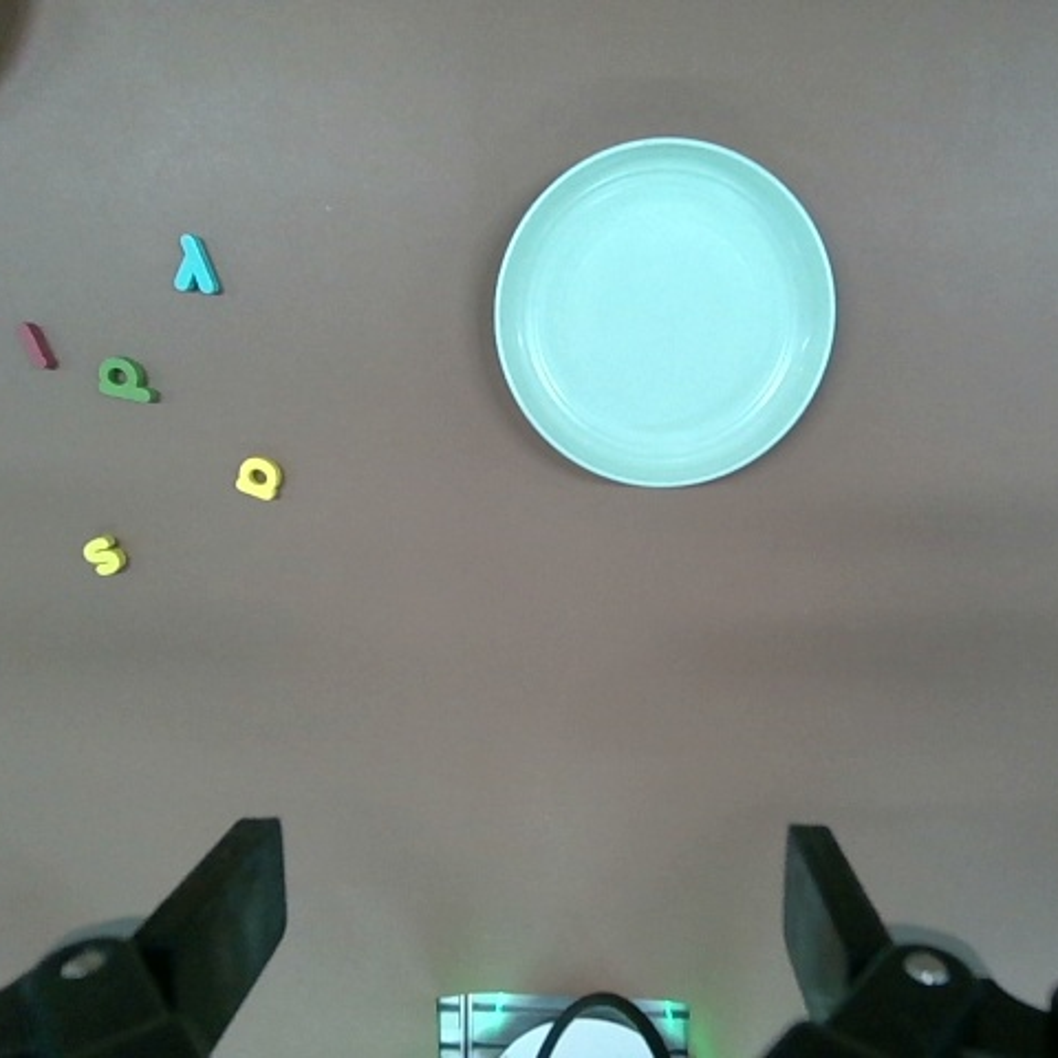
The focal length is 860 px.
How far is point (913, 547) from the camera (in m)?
0.56
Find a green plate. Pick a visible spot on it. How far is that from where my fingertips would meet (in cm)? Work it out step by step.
Where the fingertips would meet: pixel (542, 842), depth ≈ 16.4 cm
Green plate: pixel (664, 292), depth ≈ 51.4 cm
Ahead = object depth - fingertip depth = 51.4 - 16.4 = 35.0 cm
Right of the fingertips ≈ 5.1 cm
Down from the fingertips ≈ -20.5 cm
Distance = sqrt(ahead^2 + right^2 + down^2) = sqrt(35.0^2 + 5.1^2 + (-20.5)^2) = 40.9 cm
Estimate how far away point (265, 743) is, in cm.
60.4
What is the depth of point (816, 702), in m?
0.59
